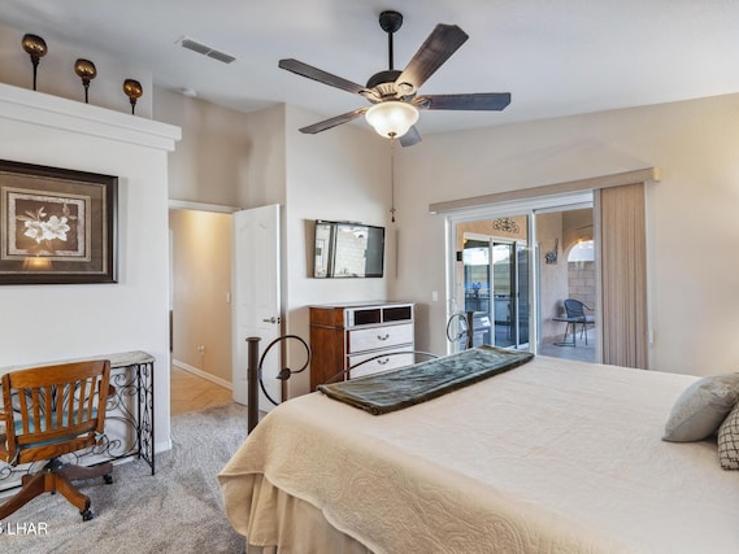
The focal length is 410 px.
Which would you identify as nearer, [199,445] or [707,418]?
[707,418]

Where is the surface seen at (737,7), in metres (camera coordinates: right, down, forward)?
(1.75, -1.28, 1.92)

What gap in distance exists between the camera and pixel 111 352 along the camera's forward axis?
2972 millimetres

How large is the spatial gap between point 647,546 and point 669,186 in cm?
314

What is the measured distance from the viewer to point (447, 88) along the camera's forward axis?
3198mm

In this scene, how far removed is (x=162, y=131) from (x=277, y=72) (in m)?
1.02

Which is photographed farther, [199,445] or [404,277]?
[404,277]

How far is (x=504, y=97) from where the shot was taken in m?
2.20

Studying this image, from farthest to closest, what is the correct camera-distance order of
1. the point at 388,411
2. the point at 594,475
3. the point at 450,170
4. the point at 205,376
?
1. the point at 205,376
2. the point at 450,170
3. the point at 388,411
4. the point at 594,475

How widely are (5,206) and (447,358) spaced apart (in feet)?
9.69

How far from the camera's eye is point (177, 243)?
5809 mm

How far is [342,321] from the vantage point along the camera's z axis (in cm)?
387

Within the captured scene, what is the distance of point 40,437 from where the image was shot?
2.18 m

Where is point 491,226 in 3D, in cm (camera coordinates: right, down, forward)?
(138, -57, 457)

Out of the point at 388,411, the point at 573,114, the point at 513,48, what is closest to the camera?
the point at 388,411

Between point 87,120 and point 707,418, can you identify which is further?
point 87,120

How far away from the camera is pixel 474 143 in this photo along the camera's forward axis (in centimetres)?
429

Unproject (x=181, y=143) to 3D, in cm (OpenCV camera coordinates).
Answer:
(-186, -133, 402)

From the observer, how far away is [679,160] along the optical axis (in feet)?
10.2

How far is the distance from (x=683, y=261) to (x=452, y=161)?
2337 millimetres

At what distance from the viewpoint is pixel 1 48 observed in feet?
8.77

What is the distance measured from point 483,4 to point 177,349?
18.8 ft

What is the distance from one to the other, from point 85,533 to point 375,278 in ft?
11.2
